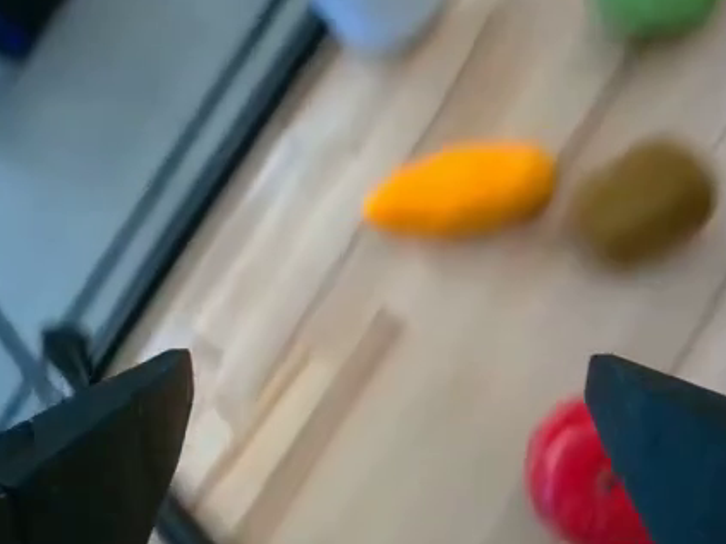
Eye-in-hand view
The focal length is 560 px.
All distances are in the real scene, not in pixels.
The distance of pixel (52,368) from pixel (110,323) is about 6.1 centimetres.
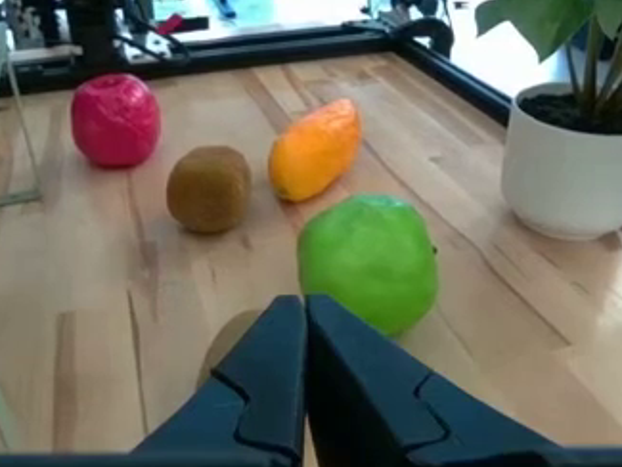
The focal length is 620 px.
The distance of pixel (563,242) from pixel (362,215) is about 18.2 centimetres.
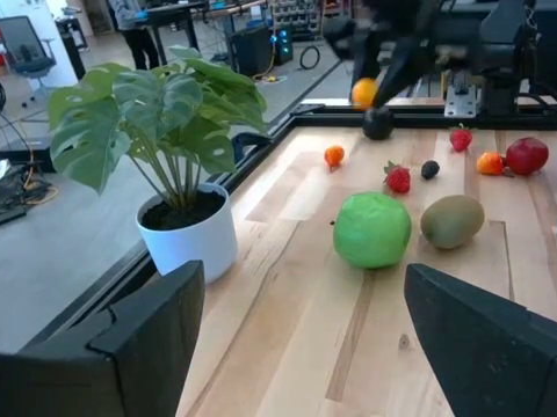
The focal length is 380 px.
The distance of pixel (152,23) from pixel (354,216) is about 442.5 centimetres.
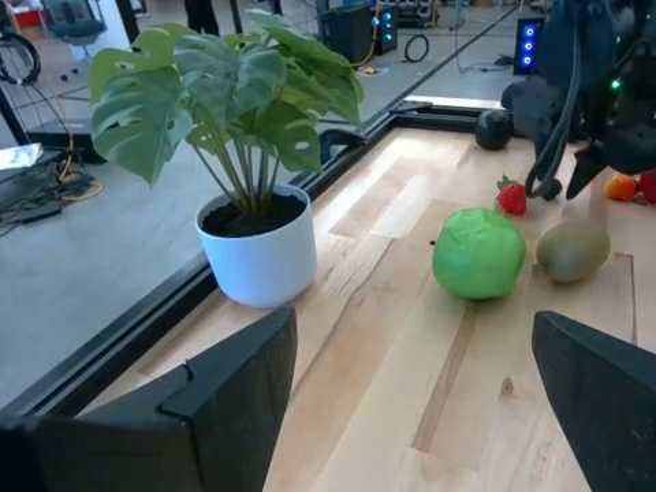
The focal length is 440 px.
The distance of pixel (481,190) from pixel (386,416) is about 34.0 centimetres.
